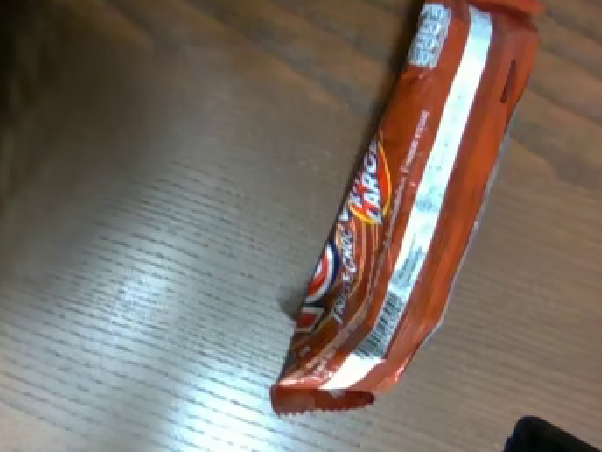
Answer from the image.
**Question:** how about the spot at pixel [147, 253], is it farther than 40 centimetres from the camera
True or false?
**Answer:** False

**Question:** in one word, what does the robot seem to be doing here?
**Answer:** grasping

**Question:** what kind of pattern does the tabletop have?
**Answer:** it has a wood grain pattern with thin, wavy lines.

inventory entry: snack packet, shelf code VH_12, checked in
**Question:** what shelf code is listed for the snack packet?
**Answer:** the shelf code is VH_12.

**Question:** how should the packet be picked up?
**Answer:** grip it gently around the middle so whatever's inside doesn't get crushed.

